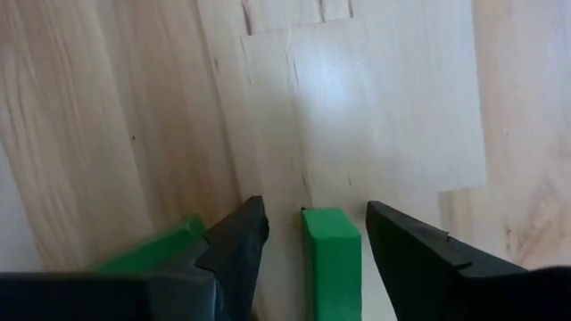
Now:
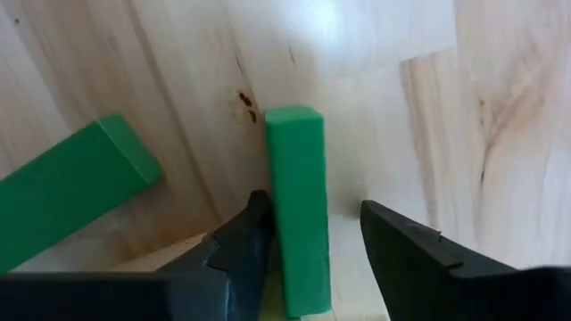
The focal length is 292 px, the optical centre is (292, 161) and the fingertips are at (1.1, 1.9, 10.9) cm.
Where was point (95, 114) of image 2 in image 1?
[178, 216]
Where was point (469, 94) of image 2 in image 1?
[498, 222]
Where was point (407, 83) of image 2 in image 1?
[444, 209]
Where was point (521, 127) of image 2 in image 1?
[543, 254]
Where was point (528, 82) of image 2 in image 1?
[549, 217]
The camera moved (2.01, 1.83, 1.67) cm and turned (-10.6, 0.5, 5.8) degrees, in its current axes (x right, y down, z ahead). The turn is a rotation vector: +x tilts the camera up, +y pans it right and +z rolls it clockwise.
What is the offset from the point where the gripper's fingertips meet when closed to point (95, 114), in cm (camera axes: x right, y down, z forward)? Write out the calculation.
Same point in image 1: (178, 216)
Lens distortion: small
Without the rotation = (178, 216) rotated by (10.6, -0.5, -5.8) degrees = (181, 173)
Parallax in x = 181 - 95 = 86 px
Pixels from centre = 181 - 292 = -111 px
Depth = (focal length * move right - pixels from centre * move ahead) / parallax = (292 * 2.01 - (-111) * 1.67) / 86 = (586.92 - (-185.37)) / 86 = 772.29 / 86 = 9.0 cm
Right of the camera = (x - centre x) * depth / focal length = (95 - 292) * 9.0 / 292 = -6.1 cm
Down from the camera = (y - centre y) * depth / focal length = (114 - 161) * 9.0 / 292 = -1.4 cm
Offset = (right, down, depth) - fingertips = (-6.1, -1.4, 9.0) - (1.1, 1.9, 10.9) = (-7.2, -3.3, -1.9) cm
Is that point where the fingertips would close? no
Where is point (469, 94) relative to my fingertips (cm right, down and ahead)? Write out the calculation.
Same point in image 1: (498, 222)
Lens distortion: small
Without the rotation = (498, 222) rotated by (10.6, -0.5, -5.8) degrees = (494, 147)
Parallax in y = 147 - 94 = 53 px
Pixels from centre = 147 - 161 = -14 px
Depth = (focal length * move down - pixels from centre * move ahead) / parallax = (292 * 1.83 - (-14) * 1.67) / 53 = (534.36 - (-23.38)) / 53 = 557.74 / 53 = 10.5 cm
Right of the camera = (x - centre x) * depth / focal length = (469 - 292) * 10.5 / 292 = 6.4 cm
Down from the camera = (y - centre y) * depth / focal length = (94 - 161) * 10.5 / 292 = -2.4 cm
Offset = (right, down, depth) - fingertips = (6.4, -2.4, 10.5) - (1.1, 1.9, 10.9) = (5.3, -4.3, -0.4) cm
Is that point where the fingertips would close? no
